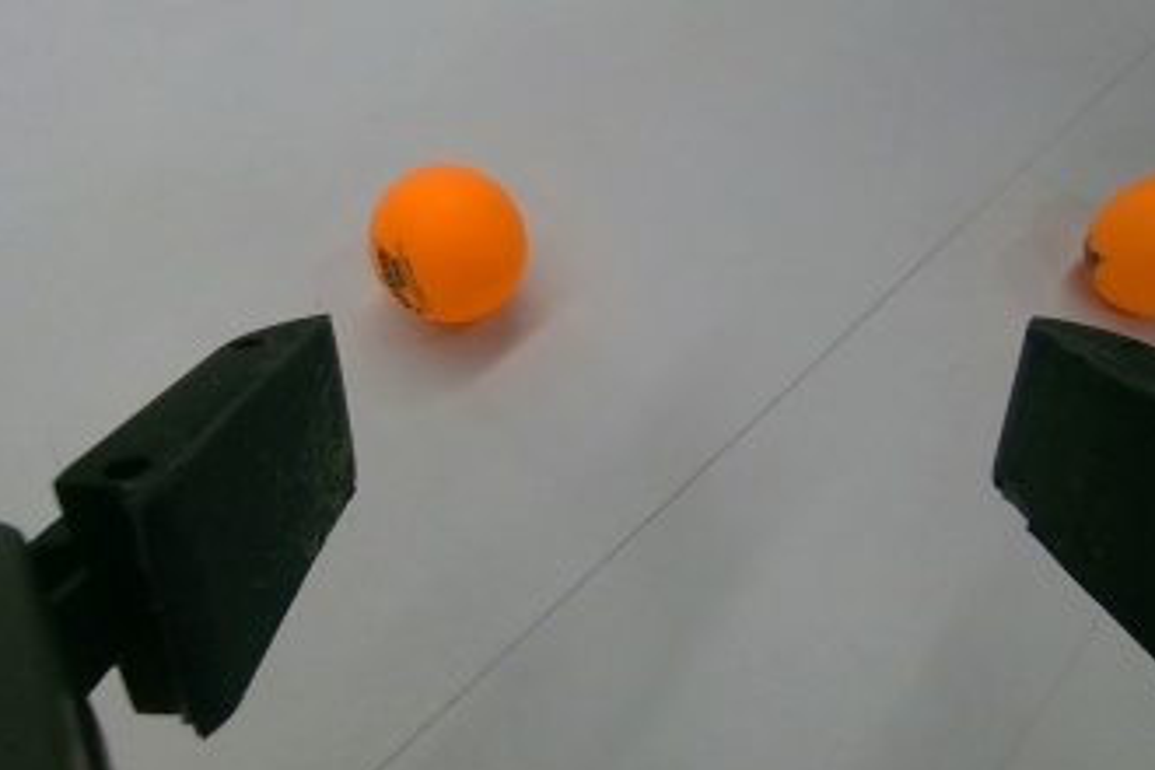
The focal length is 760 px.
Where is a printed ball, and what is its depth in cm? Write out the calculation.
Location: (446, 243)
Opposite edges: (392, 185), (505, 299)
Apparent size = sqrt((505 - 392)^2 + (299 - 185)^2) = 161 px
Real size ≈ 3.9 cm
Depth = focal length * real size / apparent size = 760 * 3.9 / 161 = 18.4 cm
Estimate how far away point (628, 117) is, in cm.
25.5
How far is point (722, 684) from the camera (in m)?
0.163
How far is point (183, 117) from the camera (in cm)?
24.2
